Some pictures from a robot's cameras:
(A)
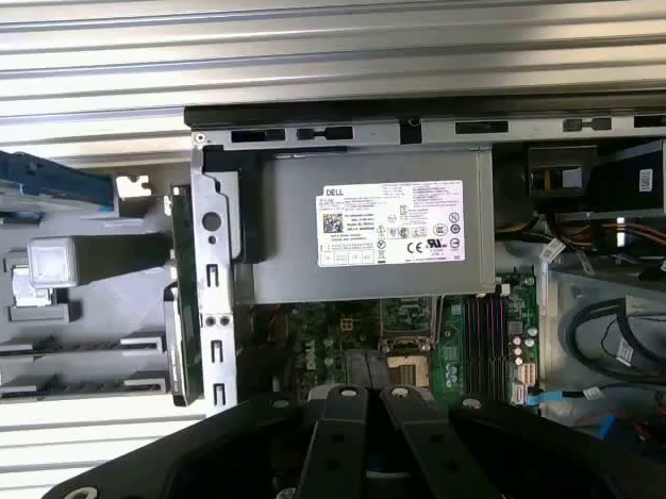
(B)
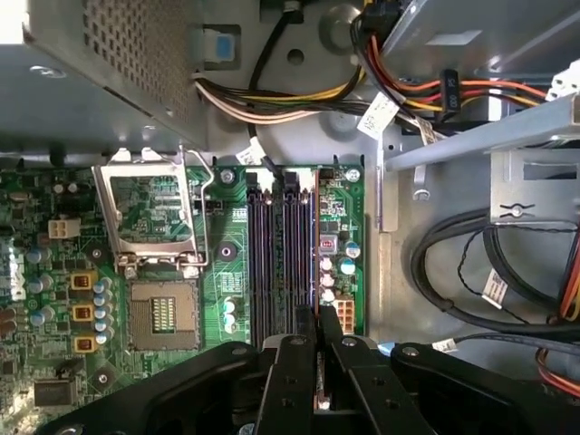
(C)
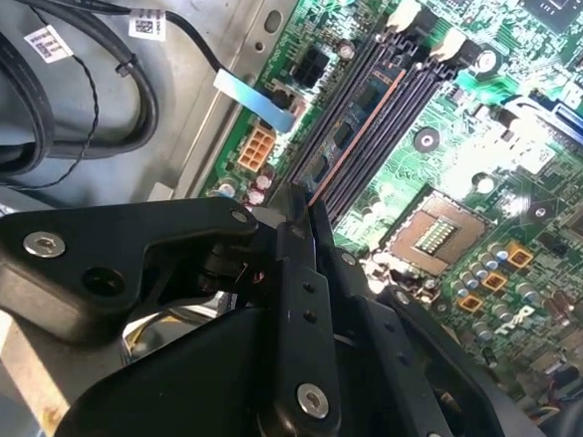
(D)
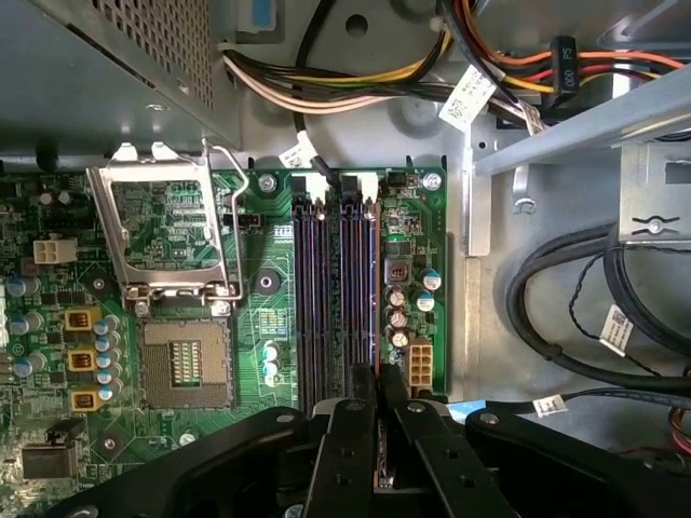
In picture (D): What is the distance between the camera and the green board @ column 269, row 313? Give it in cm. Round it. Looks like 19 cm.
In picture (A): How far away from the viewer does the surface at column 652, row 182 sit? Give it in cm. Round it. The camera is 23 cm from the surface at column 652, row 182.
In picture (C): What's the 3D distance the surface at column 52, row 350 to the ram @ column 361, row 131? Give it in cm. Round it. The distance is about 14 cm.
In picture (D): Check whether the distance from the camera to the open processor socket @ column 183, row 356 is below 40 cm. Yes
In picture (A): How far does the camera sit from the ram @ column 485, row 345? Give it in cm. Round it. The depth is 36 cm.
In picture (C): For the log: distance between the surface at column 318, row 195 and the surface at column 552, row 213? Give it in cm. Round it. Roughly 13 cm in a straight line.
